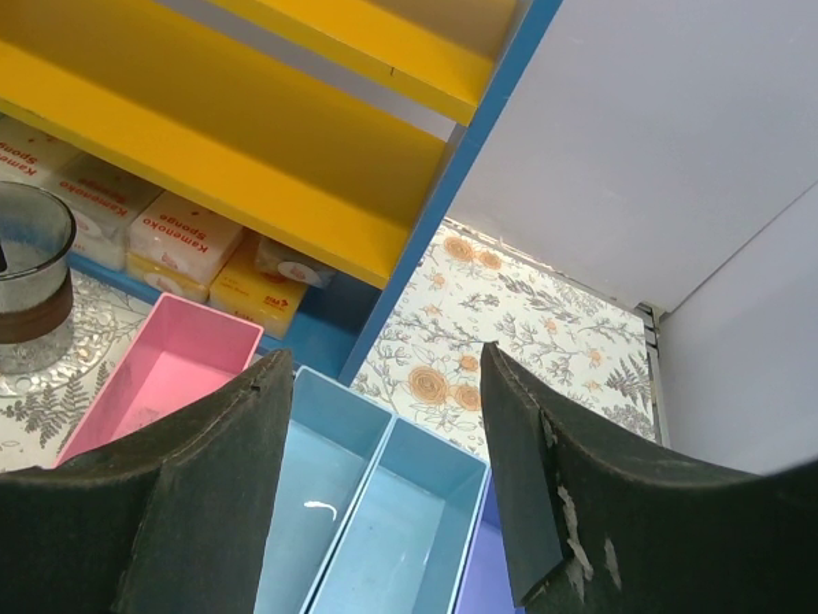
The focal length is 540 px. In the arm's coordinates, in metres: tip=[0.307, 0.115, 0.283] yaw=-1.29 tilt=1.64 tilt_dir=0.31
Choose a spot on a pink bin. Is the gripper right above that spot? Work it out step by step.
Pink bin: at (191, 347)
Going straight down, the gripper lands at: (292, 529)
Error right in the picture ~ -0.078 m
Error up in the picture ~ 0.161 m
Picture right, in the arm's axes = (cos(yaw), sin(yaw)) = (cos(-1.29), sin(-1.29)) = (0.277, -0.961)
Picture up, in the arm's axes = (-sin(yaw), cos(yaw)) = (0.961, 0.277)
Move = error right * picture right + error up * picture up = -0.078 * (0.277, -0.961) + 0.161 * (0.961, 0.277) = (0.133, 0.120) m
New position = tip + move = (0.307, 0.115) + (0.133, 0.120) = (0.440, 0.235) m
Length of the move = sqrt(0.133**2 + 0.120**2) = 0.179 m
Lined up (within 0.02 m)? 0.179 >= 0.02, so no
